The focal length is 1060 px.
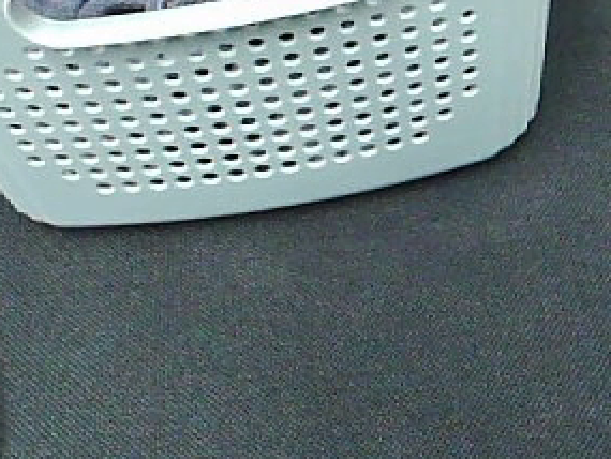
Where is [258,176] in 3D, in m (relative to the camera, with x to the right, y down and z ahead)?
(-0.018, -0.020, 0.409)

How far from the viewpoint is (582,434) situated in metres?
0.374

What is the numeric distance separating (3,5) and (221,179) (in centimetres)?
11.7

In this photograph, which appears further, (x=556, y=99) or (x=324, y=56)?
(x=556, y=99)

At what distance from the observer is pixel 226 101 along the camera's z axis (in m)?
0.368

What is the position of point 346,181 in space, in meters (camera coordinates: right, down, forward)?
(0.016, -0.019, 0.419)

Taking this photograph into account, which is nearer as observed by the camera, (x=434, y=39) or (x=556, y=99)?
(x=434, y=39)

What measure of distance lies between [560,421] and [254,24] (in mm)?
173

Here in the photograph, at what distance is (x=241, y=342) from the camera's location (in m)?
0.411

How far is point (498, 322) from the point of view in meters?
0.400

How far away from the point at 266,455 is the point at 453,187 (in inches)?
5.08

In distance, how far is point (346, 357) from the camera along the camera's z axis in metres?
0.402

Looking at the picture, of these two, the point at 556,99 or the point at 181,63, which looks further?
the point at 556,99

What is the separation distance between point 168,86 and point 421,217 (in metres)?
0.124

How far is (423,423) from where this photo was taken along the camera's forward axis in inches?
15.13

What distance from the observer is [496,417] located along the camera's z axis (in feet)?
1.251

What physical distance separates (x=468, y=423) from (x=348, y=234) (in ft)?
0.293

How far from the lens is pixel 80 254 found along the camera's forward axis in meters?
0.443

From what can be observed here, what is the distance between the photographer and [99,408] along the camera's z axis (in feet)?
1.330

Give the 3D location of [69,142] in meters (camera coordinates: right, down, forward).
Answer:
(-0.085, -0.032, 0.386)

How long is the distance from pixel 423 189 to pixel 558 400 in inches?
3.96
